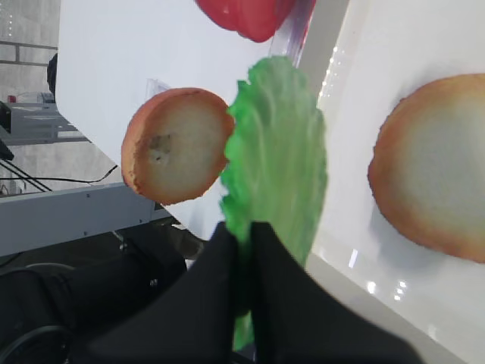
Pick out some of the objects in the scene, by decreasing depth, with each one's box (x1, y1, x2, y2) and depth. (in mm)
1. white tray: [56, 0, 313, 239]; 461 mm
2. round bread bun: [121, 88, 234, 205]; 270 mm
3. white tray: [307, 0, 485, 363]; 228 mm
4. red tomato: [197, 0, 296, 42]; 227 mm
5. round bread bun: [368, 74, 485, 262]; 199 mm

